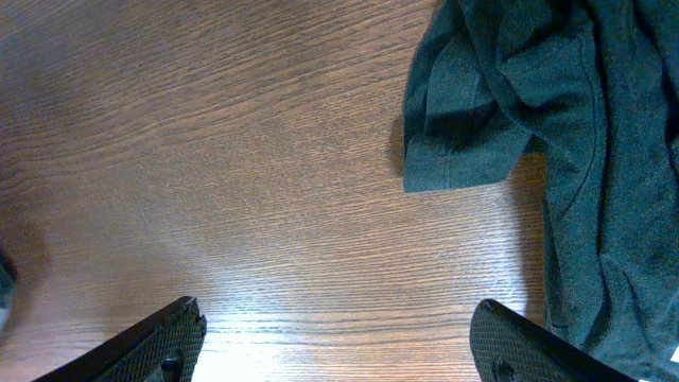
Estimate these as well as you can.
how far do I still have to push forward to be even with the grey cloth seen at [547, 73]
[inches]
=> Approximately 3 in.
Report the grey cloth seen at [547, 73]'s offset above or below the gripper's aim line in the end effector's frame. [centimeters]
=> Up by 6 cm.
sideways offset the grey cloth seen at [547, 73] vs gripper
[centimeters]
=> Right by 8 cm.
